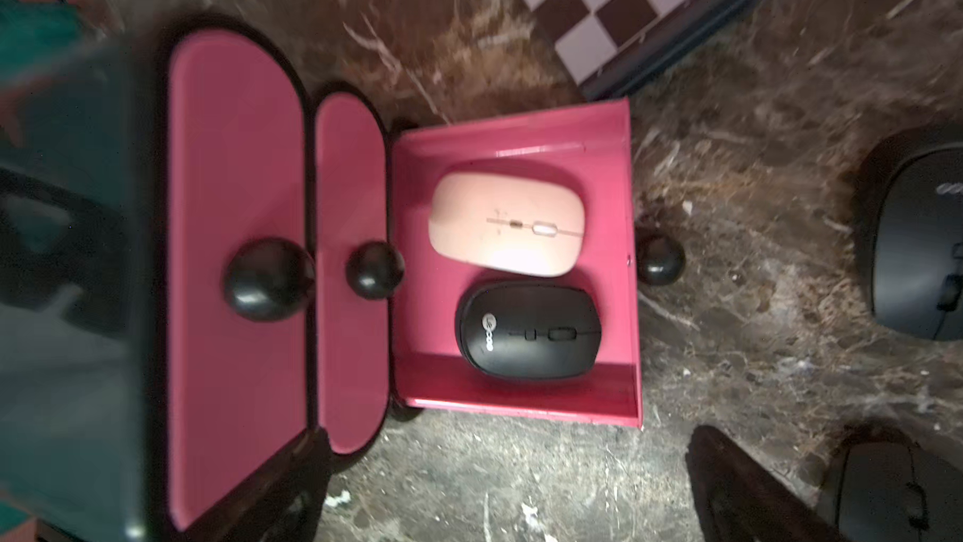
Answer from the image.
Is the hand placed to the right of the black mouse at (526, 328)? -> no
Moving the pale mouse at (508, 223) toward the black mouse at (526, 328): up or down, as seen in the picture? -> down
If the pale mouse at (508, 223) were picked up and set down at the small black round knob at (271, 272), which way would it have moved across the image: left or right? -> left
Does sliding the small black round knob at (271, 272) across to the black mouse at (526, 328) bring it closer to the camera or take it farther from the camera? -> farther
Imagine the robot picked up the small black round knob at (271, 272) and placed it at the pale mouse at (508, 223). Would it have moved the object closer to the camera or farther from the camera? -> farther
